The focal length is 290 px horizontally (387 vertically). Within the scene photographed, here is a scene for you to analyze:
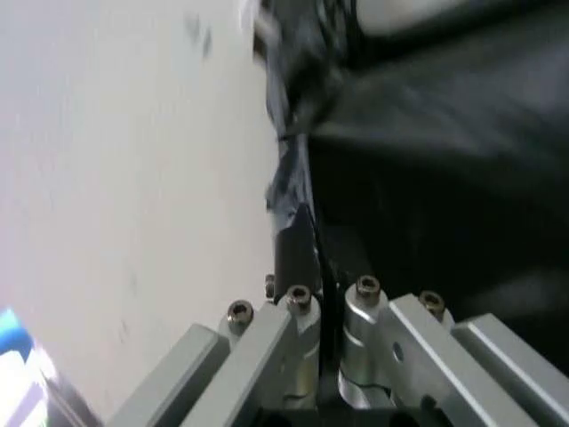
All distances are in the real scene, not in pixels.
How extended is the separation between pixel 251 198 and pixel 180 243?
11.6 cm

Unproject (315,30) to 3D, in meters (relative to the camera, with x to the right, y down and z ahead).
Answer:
(0.019, -0.076, 0.157)

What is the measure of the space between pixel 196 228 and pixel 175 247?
46 mm

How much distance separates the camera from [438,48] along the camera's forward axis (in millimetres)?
153

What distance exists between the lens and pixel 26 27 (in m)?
0.337

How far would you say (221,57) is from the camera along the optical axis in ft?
0.788

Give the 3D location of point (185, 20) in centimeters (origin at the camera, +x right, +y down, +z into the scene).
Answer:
(-8.0, -12.4, 24.4)

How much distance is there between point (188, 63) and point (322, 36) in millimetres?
146

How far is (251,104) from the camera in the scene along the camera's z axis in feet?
0.790

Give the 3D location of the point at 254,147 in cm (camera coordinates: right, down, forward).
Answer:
(-2.2, -4.5, 25.3)

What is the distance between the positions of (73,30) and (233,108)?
20.4 centimetres

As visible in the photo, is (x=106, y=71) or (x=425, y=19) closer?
(x=425, y=19)

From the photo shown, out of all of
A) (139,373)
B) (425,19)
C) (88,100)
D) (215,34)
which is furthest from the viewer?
(139,373)

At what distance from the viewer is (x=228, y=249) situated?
307 mm

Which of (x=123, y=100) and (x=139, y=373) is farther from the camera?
(x=139, y=373)

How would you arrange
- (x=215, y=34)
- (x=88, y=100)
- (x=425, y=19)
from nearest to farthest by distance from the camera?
(x=425, y=19) < (x=215, y=34) < (x=88, y=100)

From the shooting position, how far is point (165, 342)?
0.420 metres

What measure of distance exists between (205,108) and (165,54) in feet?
0.172

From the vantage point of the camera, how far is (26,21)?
0.335 meters

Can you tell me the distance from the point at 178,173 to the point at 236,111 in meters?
0.095

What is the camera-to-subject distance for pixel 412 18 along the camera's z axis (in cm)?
15.8

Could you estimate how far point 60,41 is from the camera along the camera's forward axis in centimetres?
31.9
